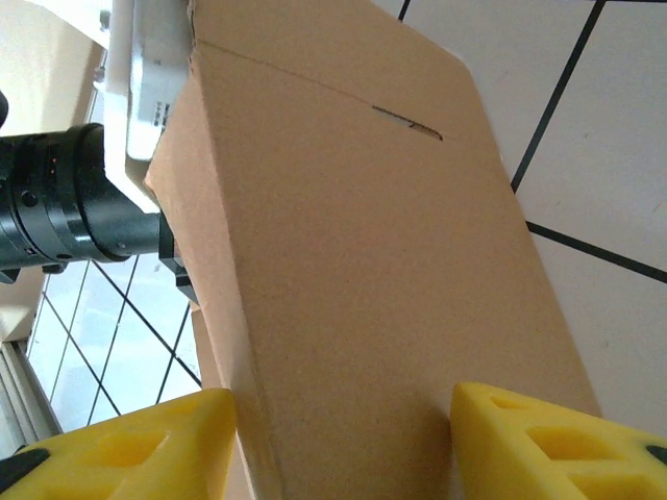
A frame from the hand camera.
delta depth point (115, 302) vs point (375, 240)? 12.2 inches
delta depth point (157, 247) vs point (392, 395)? 3.5 inches
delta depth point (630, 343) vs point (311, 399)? 3.1 inches
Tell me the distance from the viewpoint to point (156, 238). 6.7 inches
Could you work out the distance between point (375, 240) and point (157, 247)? 4.4 inches
